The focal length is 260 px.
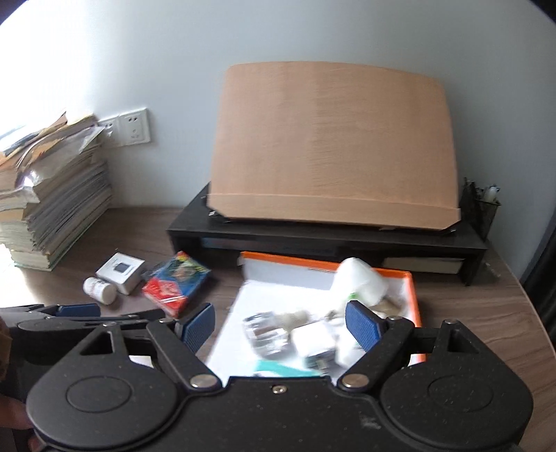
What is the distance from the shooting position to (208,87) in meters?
0.43

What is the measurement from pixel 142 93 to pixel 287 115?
1.170ft

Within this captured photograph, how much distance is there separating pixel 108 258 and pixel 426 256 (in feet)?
1.86

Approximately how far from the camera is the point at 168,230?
363 mm

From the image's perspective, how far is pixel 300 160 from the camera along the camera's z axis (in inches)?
14.33

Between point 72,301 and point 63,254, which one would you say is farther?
point 63,254

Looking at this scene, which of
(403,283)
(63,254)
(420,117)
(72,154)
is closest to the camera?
(403,283)

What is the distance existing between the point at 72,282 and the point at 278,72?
0.53 meters

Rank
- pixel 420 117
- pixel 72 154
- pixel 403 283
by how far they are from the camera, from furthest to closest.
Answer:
pixel 72 154
pixel 420 117
pixel 403 283

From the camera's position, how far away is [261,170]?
372mm

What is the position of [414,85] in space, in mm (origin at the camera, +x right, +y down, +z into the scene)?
(229, -266, 333)

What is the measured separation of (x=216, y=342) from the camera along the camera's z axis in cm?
29.0

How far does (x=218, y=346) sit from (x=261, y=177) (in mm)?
240

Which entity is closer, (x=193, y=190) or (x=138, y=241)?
(x=138, y=241)

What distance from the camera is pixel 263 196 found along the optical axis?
35.7 cm

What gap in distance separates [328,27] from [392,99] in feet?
0.60

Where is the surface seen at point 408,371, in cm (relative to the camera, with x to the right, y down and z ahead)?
(3.4, 3.3, 5.5)

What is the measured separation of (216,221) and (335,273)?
0.19 m

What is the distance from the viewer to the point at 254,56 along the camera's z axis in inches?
15.40

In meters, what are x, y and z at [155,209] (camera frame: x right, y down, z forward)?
(-0.308, -0.085, 0.591)

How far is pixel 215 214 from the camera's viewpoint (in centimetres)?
36.9

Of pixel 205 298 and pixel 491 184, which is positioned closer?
pixel 205 298

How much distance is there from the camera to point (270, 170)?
1.214 ft
